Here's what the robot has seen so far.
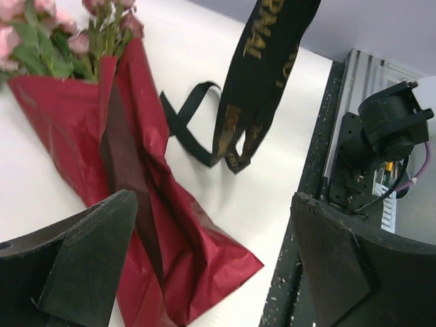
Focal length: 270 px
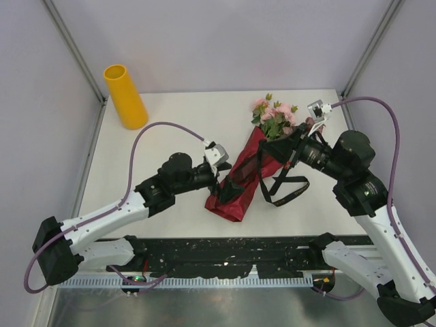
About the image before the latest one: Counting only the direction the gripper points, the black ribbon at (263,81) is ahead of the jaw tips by 12.5 cm.
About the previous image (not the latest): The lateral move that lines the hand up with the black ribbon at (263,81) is 4.4 cm right.
